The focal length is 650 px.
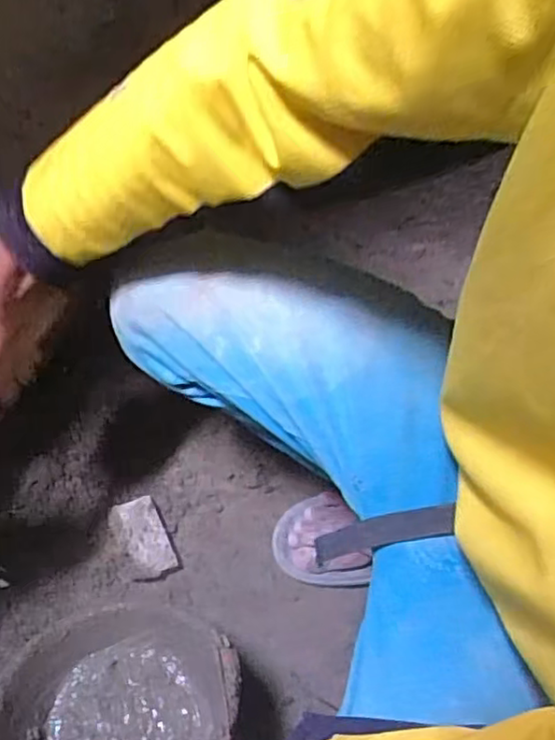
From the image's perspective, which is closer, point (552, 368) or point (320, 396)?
point (552, 368)

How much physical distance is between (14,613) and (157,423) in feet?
1.014

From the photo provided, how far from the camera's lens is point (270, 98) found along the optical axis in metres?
0.389

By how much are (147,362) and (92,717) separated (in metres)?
0.355

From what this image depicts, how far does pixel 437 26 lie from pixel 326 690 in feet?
2.068

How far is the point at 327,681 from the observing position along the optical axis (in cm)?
70.9

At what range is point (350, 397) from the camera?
54.2 cm

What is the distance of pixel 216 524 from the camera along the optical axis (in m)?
0.790

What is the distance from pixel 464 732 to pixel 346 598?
0.390 meters

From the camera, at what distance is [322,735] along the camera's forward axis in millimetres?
425

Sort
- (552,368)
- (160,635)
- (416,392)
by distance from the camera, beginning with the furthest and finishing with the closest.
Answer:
(160,635) > (416,392) > (552,368)

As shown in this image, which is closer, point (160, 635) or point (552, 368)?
point (552, 368)

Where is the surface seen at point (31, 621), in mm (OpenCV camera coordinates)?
(-285, 294, 668)

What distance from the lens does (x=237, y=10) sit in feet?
1.319

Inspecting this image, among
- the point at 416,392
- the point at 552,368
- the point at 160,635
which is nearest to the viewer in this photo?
the point at 552,368

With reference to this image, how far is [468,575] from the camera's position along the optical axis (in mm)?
482

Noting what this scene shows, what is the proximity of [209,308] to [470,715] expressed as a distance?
35.1 cm

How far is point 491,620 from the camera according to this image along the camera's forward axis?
459 mm

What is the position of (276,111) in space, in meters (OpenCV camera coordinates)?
(-0.008, -0.124, 0.392)

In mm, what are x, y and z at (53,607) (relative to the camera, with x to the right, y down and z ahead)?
(-263, 282, 686)

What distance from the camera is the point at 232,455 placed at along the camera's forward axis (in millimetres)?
840

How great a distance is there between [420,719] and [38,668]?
0.369m
